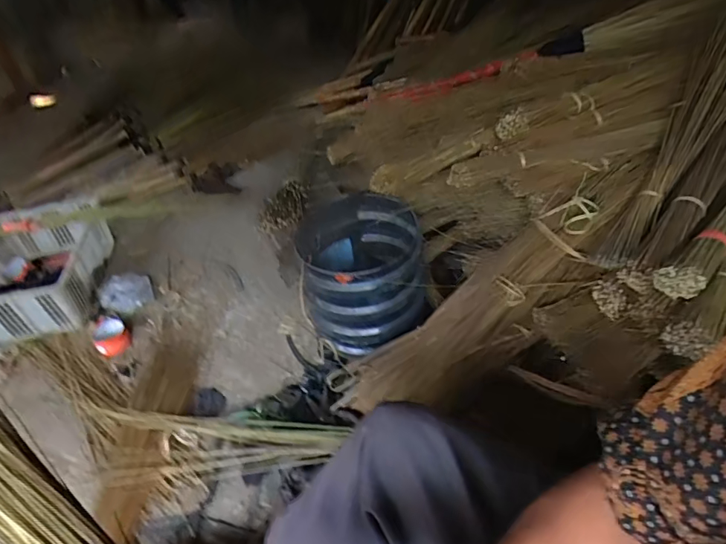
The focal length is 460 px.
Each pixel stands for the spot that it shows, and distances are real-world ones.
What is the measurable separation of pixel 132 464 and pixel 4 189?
4.262ft

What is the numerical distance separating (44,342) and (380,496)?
3.549 ft

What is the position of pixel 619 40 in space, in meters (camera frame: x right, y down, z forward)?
(0.724, -0.654, 1.310)

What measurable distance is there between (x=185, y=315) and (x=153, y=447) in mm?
385

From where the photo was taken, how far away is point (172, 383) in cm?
102.8

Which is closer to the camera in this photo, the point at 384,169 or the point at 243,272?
the point at 384,169

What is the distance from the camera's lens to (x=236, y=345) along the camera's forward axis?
1110 millimetres

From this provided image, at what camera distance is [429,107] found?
1.035m

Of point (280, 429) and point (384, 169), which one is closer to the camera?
point (280, 429)

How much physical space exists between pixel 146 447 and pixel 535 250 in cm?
85.4

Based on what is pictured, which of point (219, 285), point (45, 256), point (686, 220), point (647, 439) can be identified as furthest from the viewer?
point (45, 256)

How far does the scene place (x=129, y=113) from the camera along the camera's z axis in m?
1.851

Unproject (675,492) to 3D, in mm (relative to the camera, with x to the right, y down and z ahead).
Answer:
(193, 136, 286)

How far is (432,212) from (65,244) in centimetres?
112.5

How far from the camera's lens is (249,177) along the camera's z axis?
1653 mm

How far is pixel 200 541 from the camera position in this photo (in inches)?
30.67

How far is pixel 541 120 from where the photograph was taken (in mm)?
979

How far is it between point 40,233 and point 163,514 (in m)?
0.954

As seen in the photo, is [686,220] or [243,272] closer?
[686,220]

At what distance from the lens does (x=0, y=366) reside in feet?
3.626

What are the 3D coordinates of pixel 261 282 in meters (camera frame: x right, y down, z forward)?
(-0.272, 0.029, 1.243)

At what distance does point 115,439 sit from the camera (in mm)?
932

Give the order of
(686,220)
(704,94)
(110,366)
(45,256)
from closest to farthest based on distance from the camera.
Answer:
(686,220) < (704,94) < (110,366) < (45,256)
